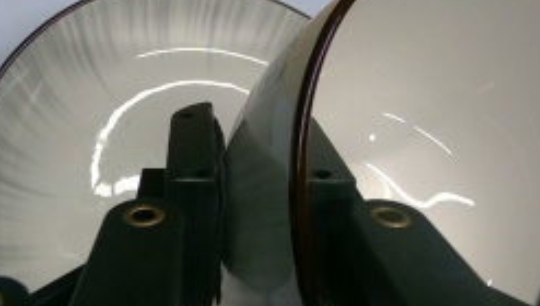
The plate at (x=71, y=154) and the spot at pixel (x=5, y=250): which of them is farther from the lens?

plate at (x=71, y=154)

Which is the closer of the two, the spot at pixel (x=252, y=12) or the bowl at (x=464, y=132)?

bowl at (x=464, y=132)

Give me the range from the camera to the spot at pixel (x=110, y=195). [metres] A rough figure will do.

0.16

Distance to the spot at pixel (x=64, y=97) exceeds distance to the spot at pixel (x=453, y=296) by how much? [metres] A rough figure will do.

0.09

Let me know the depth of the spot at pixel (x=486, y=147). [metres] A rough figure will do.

0.16

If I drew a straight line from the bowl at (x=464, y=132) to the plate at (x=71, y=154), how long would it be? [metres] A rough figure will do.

0.13

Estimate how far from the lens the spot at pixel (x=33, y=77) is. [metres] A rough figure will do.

0.14

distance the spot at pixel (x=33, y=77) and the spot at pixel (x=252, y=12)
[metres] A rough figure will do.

0.09

